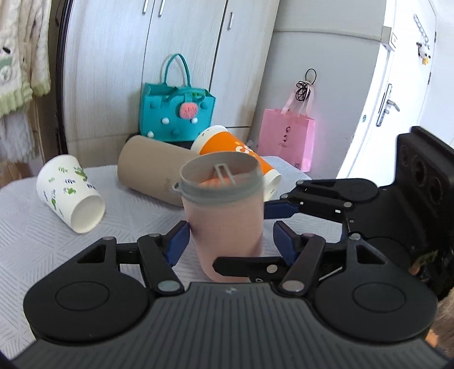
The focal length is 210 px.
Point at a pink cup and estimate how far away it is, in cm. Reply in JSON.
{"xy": [220, 187], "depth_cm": 13.1}
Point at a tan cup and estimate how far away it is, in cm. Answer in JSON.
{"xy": [150, 164], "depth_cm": 24.3}
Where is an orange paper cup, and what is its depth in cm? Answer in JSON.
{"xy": [215, 138], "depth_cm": 32.7}
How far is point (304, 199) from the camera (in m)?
0.18
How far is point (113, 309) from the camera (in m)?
0.04
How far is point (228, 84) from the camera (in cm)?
104.9
